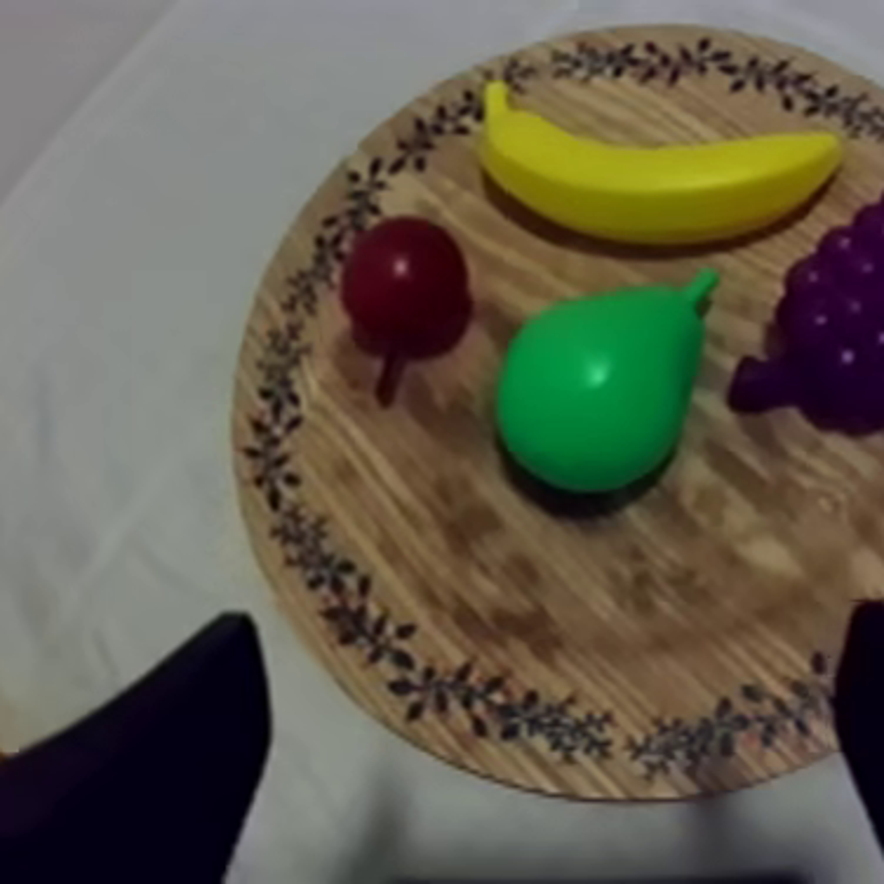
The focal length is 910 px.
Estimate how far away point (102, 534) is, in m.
0.380
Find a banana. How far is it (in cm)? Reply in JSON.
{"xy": [659, 184], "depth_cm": 33.3}
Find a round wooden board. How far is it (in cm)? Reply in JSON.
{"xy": [694, 588], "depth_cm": 32.1}
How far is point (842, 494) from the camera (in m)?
0.320
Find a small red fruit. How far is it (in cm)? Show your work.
Position in the image: (407, 278)
Opposite edges: (374, 226), (434, 357)
Size in pixels = √((434 − 374)² + (357 − 226)²) = 144 px
Real size ≈ 5.8 cm
Depth = focal length × real size ÷ size in pixels = 910 × 5.8 ÷ 144 = 36.7 cm
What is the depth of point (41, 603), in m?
0.375
